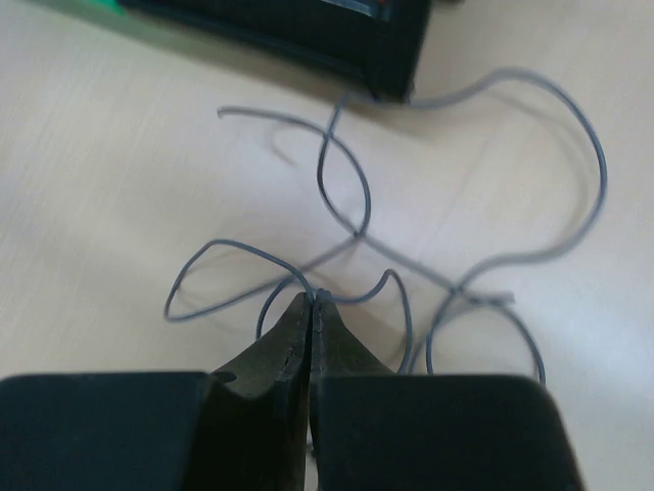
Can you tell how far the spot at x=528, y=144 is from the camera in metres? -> approx. 0.145 m
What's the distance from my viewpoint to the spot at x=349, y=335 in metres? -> approx. 0.100 m
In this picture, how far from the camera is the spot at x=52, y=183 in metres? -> approx. 0.191 m
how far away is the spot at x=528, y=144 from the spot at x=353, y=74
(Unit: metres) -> approx. 0.069 m
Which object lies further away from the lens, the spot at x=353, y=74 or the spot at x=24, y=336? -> the spot at x=24, y=336
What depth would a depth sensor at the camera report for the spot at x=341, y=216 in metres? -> approx. 0.159 m
